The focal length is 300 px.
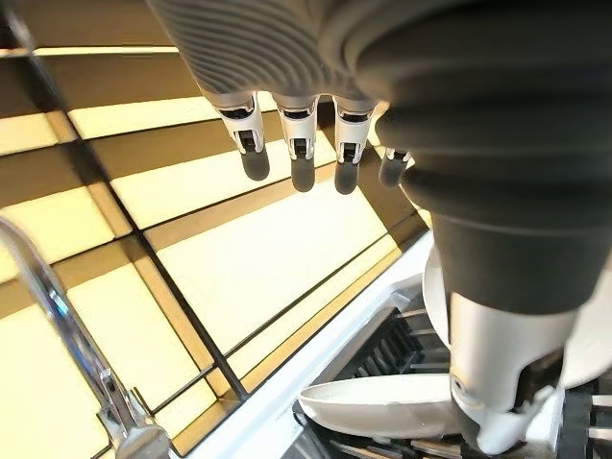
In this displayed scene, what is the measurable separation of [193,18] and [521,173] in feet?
0.233

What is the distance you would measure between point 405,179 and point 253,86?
0.165 feet

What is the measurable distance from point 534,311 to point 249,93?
9.7 centimetres

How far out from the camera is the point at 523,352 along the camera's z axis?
0.208 ft

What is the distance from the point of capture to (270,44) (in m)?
0.069

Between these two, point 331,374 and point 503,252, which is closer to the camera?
point 503,252

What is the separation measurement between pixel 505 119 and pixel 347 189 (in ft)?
0.500

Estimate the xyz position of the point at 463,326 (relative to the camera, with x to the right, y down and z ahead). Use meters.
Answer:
(0.037, 0.023, 0.069)

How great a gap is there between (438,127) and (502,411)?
72 millimetres

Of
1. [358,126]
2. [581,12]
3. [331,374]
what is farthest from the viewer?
[331,374]

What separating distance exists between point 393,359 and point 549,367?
1.390ft

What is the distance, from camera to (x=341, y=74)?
0.071 m

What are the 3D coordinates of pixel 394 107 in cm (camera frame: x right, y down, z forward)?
(1.7, -2.4, 6.0)

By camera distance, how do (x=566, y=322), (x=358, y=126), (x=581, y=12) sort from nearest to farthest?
(x=581, y=12), (x=566, y=322), (x=358, y=126)

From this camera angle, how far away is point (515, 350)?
0.064 m

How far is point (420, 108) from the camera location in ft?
0.180

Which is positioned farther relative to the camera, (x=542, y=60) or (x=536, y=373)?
(x=536, y=373)

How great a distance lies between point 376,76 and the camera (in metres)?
0.058

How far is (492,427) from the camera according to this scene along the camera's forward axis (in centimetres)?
7.6

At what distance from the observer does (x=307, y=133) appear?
0.156m

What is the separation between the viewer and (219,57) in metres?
0.077

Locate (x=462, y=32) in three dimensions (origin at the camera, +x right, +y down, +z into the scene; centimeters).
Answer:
(2.2, -2.8, 4.4)

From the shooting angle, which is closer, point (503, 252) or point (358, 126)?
point (503, 252)
